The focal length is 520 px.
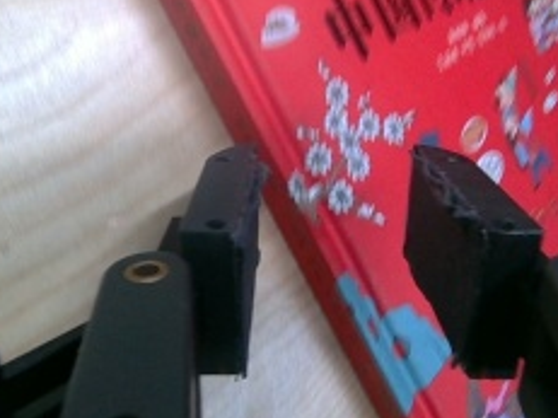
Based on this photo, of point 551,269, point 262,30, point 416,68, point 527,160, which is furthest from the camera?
point 527,160

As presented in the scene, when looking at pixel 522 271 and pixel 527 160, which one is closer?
pixel 522 271

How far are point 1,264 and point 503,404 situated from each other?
12.4 centimetres

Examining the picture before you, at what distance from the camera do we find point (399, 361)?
0.11m

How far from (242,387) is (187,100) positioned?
6.2 cm

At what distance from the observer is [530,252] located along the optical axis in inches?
2.84

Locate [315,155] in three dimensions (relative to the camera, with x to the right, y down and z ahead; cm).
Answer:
(0.7, -1.1, 10.6)

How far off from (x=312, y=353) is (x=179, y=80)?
0.225 ft

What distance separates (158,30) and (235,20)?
0.81 inches

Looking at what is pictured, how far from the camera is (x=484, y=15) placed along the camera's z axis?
0.17 m

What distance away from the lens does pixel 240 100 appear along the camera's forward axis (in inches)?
3.89

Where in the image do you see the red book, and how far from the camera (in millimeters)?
(448,49), 152 millimeters

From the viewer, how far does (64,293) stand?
9.5 cm

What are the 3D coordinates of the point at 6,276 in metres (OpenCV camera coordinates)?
(-0.046, 0.011, 0.090)

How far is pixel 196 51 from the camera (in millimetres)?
105

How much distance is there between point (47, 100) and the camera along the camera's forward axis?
9.7cm

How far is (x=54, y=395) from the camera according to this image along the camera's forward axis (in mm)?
64

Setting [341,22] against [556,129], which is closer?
[341,22]
